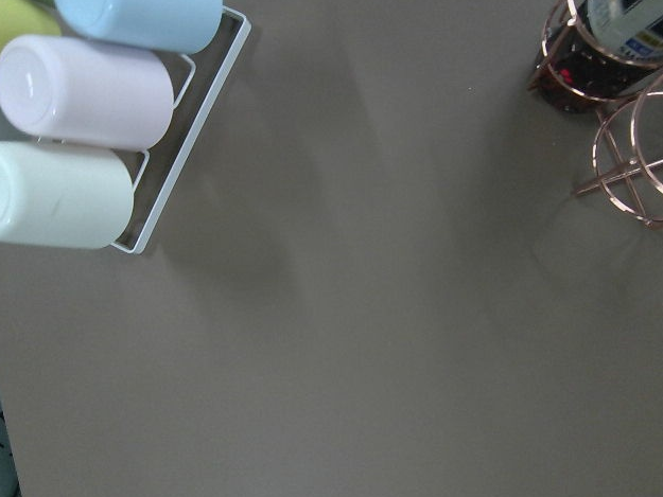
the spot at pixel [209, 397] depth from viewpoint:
42 cm
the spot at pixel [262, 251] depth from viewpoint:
42 cm
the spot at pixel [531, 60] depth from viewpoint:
39 cm
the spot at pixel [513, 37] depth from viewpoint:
40 cm
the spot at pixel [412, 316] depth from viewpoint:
39 cm
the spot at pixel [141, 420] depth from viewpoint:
43 cm
